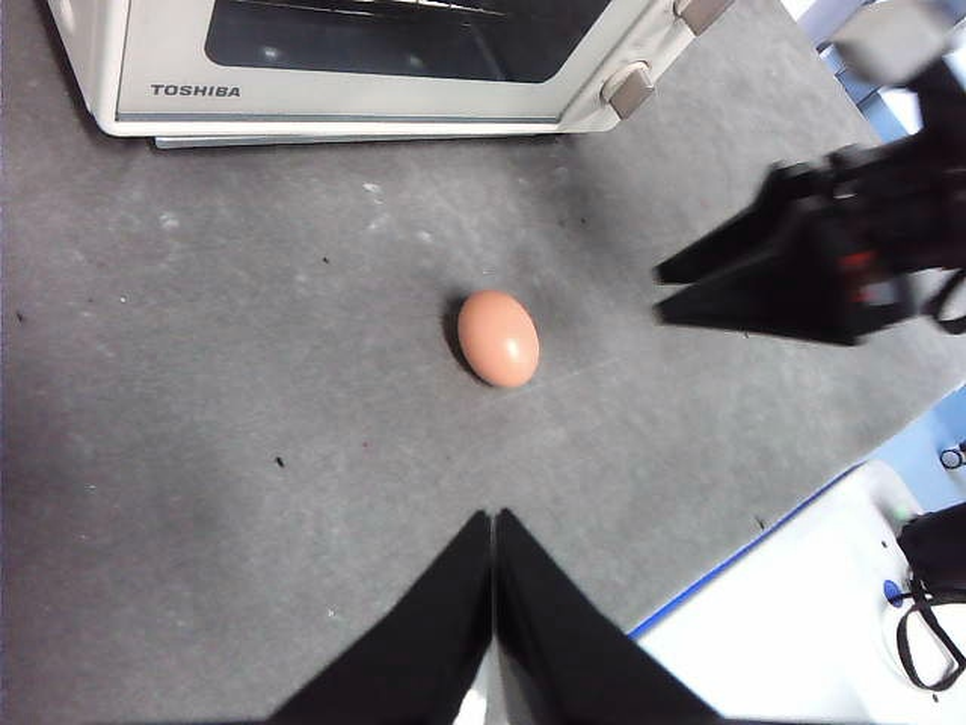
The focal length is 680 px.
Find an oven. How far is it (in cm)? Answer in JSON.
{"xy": [379, 101], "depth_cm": 38.8}
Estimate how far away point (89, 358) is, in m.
0.297
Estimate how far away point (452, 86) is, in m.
0.409
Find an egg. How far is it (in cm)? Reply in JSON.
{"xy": [498, 337], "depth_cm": 37.8}
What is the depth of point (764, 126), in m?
0.756
